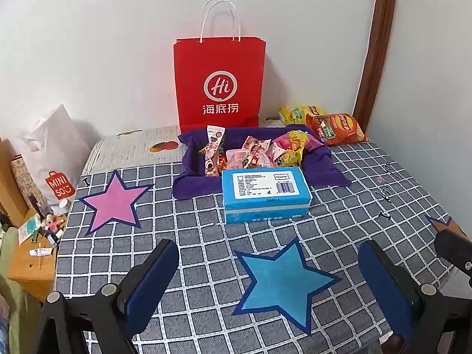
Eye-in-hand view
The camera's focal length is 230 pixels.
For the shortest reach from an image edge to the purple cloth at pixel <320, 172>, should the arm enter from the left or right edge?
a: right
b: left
a
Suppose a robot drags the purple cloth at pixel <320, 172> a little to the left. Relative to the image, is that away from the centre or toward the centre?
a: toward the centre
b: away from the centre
a
